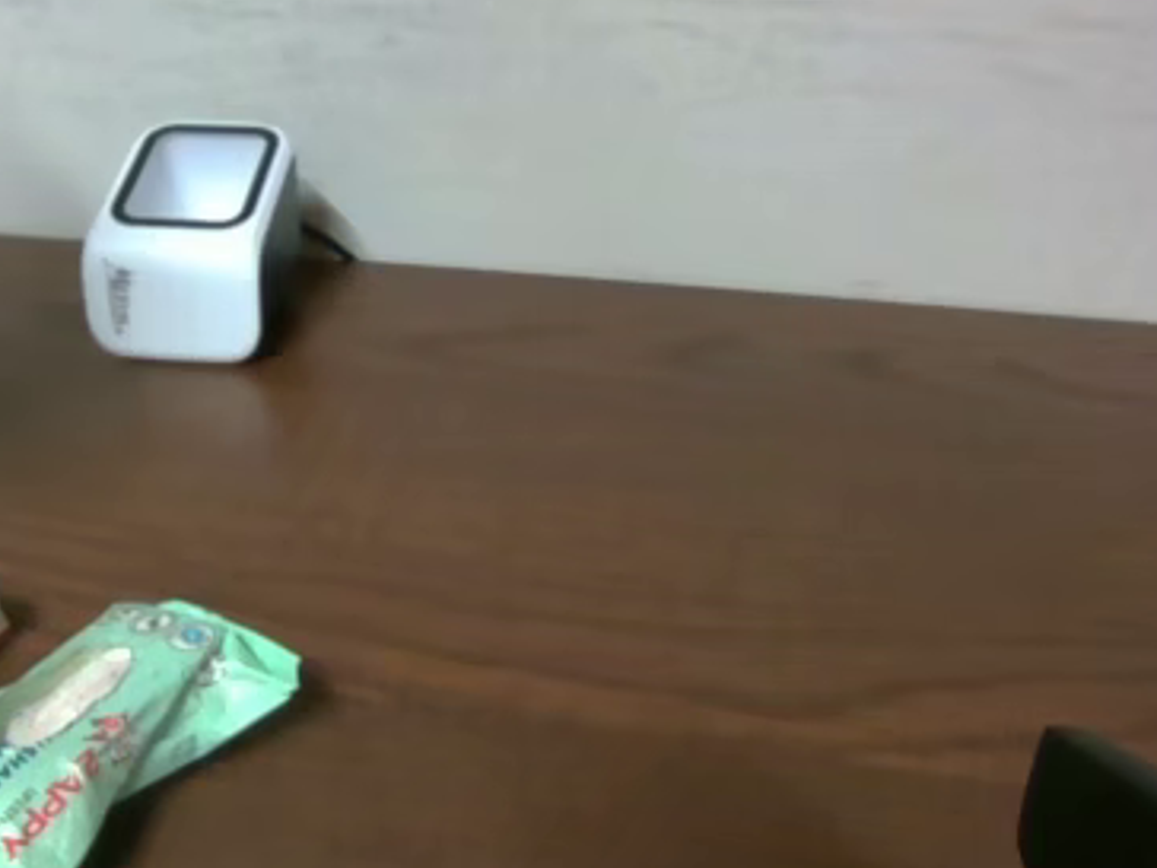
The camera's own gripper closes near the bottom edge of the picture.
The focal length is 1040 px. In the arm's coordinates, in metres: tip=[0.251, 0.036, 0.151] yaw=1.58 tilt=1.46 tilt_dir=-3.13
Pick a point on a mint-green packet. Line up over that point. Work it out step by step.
Mint-green packet: at (163, 678)
Where the gripper would land: below the picture
Error right in the picture ≈ -0.090 m
Error up in the picture ≈ 0.156 m
Picture right, in the arm's axes = (cos(yaw), sin(yaw)) = (cos(1.58), sin(1.58)) = (-0.009, 1.000)
Picture up, in the arm's axes = (-sin(yaw), cos(yaw)) = (-1.000, -0.009)
Move = error right × picture right + error up × picture up = -0.090 × (-0.009, 1.000) + 0.156 × (-1.000, -0.009) = (-0.155, -0.091) m
Goal = tip + move = (0.251, 0.036) + (-0.155, -0.091) = (0.096, -0.055) m
Length of the move = √((-0.155)² + (-0.091)²) = 0.180 m
Lined up before moving (within 0.02 m)? 0.180 ≥ 0.02, so no
